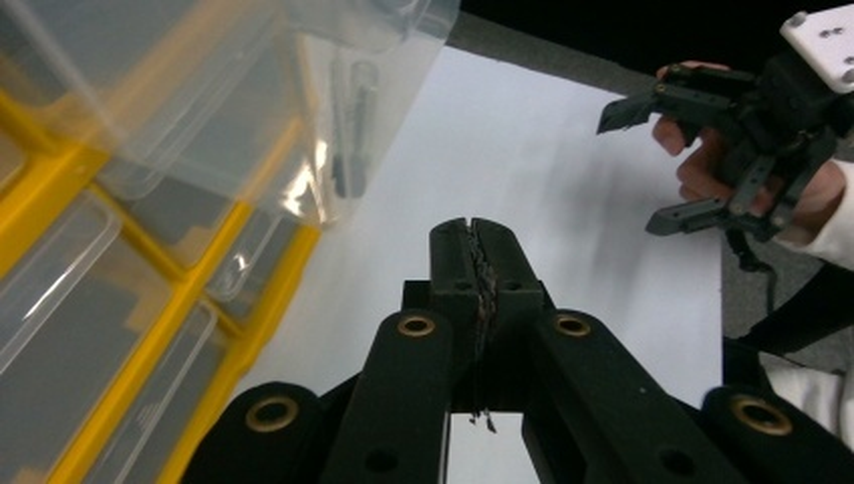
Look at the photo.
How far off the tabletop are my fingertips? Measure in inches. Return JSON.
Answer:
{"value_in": 8.9}
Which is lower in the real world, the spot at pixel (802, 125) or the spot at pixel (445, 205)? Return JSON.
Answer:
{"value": "spot at pixel (445, 205)"}
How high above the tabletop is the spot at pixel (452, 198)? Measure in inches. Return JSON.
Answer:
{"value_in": 0.0}
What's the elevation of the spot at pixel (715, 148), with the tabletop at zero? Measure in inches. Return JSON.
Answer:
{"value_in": 3.7}
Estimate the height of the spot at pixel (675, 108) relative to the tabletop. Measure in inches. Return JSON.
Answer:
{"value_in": 4.8}
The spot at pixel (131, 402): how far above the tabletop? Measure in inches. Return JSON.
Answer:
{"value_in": 4.3}
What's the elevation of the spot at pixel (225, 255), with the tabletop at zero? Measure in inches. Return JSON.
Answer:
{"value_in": 4.3}
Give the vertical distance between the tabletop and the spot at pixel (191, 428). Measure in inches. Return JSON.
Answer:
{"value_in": 1.0}
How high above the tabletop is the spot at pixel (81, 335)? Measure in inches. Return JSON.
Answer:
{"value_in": 6.1}
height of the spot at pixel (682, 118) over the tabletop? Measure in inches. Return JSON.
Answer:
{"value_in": 4.6}
